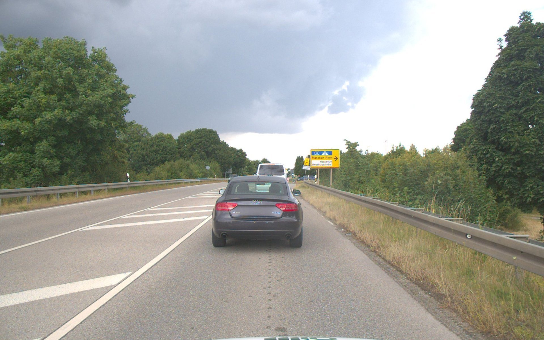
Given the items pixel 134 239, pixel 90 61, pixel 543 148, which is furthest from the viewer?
pixel 90 61

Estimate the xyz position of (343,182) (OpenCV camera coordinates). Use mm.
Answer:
(4266, 939, 29080)

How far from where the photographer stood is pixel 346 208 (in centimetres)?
1551

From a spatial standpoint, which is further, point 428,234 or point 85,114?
point 85,114

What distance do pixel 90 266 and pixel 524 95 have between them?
1411 cm

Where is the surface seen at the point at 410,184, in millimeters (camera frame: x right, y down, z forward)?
(4940, 620, 16891)

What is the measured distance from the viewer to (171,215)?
15593 mm

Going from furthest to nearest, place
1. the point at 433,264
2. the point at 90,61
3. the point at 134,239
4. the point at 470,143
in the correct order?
the point at 90,61 → the point at 470,143 → the point at 134,239 → the point at 433,264

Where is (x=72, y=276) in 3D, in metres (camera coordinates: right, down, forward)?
(-2.93, 1.50, 6.56)

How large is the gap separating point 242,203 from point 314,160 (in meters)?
29.6

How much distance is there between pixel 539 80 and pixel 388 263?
35.7ft

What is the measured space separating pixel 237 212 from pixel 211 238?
7.51ft

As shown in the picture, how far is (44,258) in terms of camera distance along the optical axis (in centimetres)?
788

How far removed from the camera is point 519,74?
1538 centimetres

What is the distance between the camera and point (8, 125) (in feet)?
80.9

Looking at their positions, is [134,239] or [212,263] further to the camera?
[134,239]

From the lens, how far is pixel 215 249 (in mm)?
8973

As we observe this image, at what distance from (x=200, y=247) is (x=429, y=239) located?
445cm

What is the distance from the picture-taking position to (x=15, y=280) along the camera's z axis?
6.31m

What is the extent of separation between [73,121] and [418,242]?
23109 millimetres

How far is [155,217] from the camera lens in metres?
15.0

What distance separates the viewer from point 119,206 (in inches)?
748

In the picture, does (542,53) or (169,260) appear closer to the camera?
(169,260)
